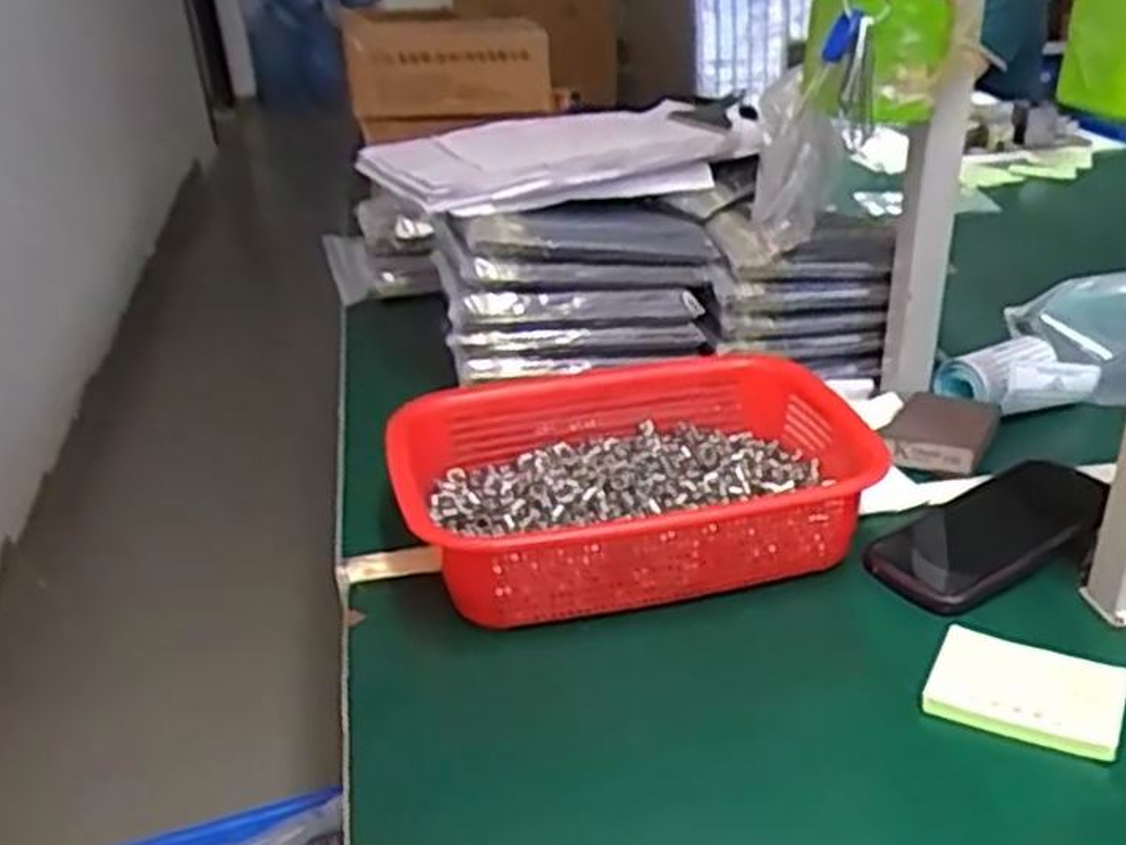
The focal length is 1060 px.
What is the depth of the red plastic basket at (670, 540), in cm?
68.0
